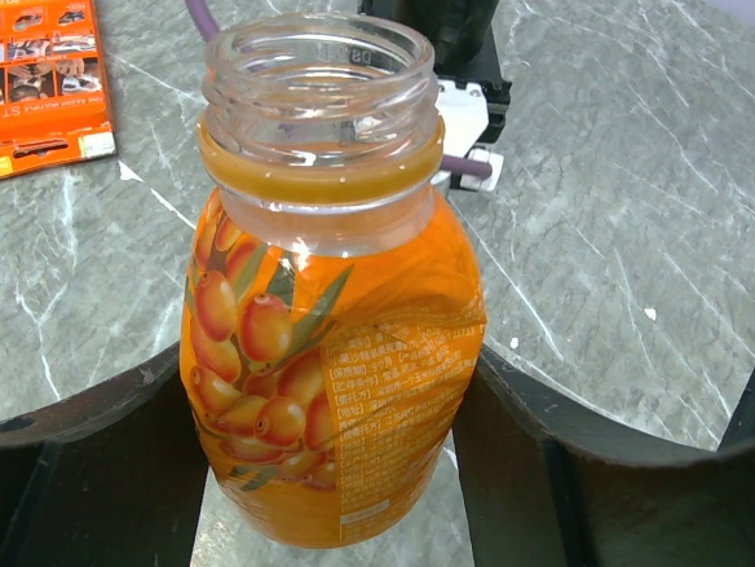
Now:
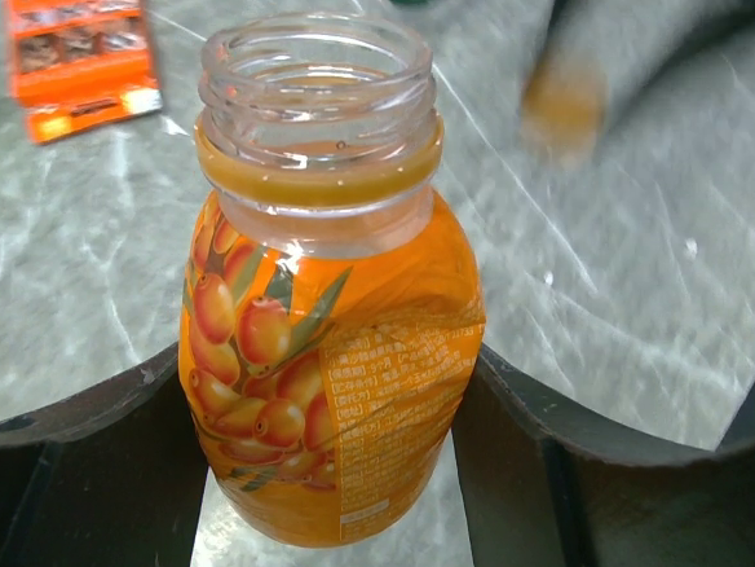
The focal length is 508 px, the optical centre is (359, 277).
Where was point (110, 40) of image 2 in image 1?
[63, 80]
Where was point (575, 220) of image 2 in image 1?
[538, 281]
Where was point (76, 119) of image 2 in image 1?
[19, 160]
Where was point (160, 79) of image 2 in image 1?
[115, 123]
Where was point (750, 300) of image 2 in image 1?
[706, 364]
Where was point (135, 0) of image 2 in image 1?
[93, 41]
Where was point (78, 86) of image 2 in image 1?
[24, 125]
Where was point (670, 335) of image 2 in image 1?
[633, 400]
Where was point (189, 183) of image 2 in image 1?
[140, 231]
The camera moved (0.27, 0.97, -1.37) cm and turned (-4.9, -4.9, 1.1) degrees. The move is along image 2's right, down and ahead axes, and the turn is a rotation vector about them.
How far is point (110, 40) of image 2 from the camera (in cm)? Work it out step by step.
In image 1: (63, 80)
Lens distortion: small
Without the rotation = (63, 80) rotated by (4.9, 4.9, -1.1) degrees = (105, 44)
Shift in x = 105 - 110 = -5 px, too small to triangulate
Depth: about 38.7 cm
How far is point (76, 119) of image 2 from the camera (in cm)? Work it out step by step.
In image 1: (19, 160)
Lens distortion: small
Without the rotation = (19, 160) rotated by (4.9, 4.9, -1.1) degrees = (69, 127)
Shift in y = 127 - 119 = 8 px, too small to triangulate
Depth: about 37.3 cm
